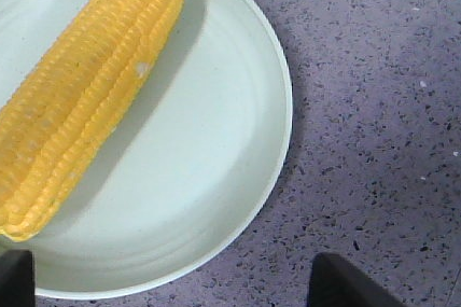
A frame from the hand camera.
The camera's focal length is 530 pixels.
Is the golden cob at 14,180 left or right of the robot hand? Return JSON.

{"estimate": "left"}

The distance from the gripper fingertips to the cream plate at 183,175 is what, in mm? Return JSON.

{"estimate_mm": 153}

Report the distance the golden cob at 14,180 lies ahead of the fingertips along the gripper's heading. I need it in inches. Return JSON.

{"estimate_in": 4.2}

